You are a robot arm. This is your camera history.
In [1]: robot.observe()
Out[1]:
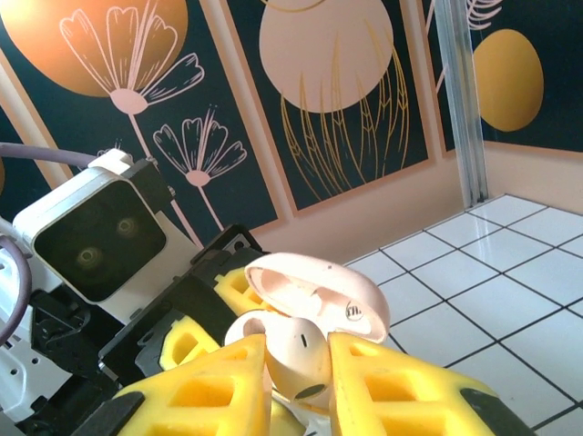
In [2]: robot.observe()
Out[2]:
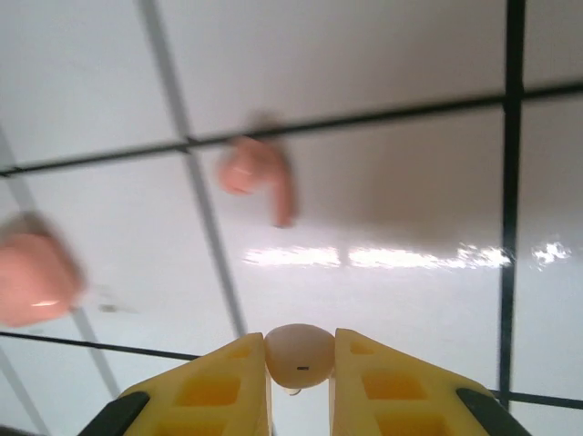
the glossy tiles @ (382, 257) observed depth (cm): 12
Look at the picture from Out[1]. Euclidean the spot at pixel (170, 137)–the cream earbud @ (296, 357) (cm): 62
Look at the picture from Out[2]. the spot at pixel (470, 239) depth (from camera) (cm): 11
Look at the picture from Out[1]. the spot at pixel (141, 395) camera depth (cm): 6
